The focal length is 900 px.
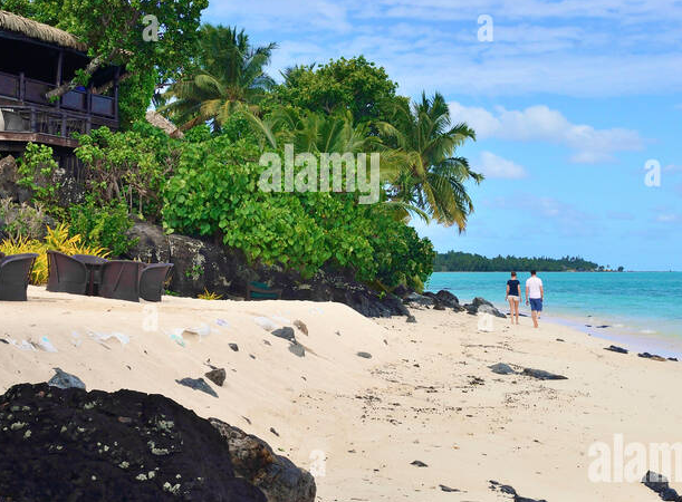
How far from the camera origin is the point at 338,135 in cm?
2630

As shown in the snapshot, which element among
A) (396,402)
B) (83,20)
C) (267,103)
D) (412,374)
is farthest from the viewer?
(267,103)

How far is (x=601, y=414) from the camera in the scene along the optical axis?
13.1 m

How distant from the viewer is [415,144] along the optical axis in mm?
40194

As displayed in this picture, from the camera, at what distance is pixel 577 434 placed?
1134 cm

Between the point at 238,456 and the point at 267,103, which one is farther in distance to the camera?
the point at 267,103

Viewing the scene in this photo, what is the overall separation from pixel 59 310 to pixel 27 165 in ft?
36.9

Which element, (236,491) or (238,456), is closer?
(236,491)

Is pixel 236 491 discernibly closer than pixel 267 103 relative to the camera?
Yes

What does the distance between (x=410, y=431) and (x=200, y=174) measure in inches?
456

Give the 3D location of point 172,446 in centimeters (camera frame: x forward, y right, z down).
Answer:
(542, -102, 118)

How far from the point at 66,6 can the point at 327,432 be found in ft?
83.7

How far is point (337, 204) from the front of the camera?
24.0m

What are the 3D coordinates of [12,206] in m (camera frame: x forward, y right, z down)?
(20.39, -7.53, -1.01)

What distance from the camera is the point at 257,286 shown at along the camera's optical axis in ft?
70.2

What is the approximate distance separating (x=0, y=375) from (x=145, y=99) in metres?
25.4

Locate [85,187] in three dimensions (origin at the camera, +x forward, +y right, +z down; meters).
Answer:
(21.94, -6.31, -1.56)

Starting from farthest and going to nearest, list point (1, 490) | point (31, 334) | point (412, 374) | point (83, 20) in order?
point (83, 20), point (412, 374), point (31, 334), point (1, 490)

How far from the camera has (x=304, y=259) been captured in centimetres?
2215

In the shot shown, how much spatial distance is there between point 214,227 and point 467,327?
9894 millimetres

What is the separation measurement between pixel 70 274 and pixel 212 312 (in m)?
2.60

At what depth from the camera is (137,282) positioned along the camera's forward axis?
15.1 m

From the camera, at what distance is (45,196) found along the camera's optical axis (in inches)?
849
